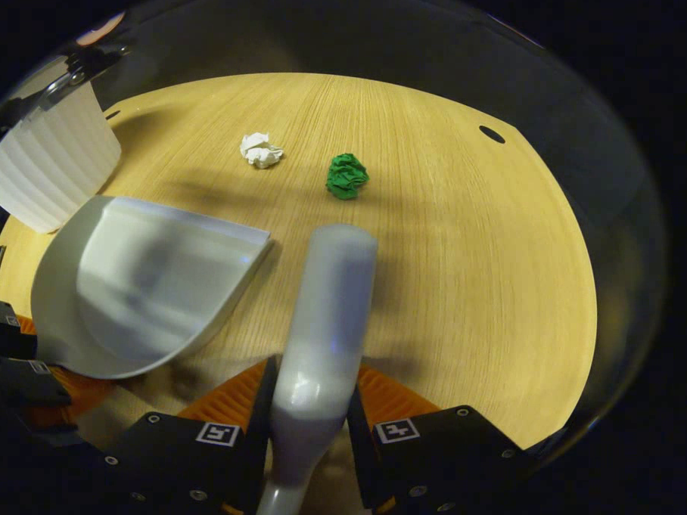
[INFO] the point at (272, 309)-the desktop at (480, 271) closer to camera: point at (272, 309)
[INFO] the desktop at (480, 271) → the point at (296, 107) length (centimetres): 29
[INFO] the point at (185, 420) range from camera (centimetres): 6
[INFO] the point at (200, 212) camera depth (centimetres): 18
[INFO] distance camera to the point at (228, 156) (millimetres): 211
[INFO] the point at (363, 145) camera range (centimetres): 24
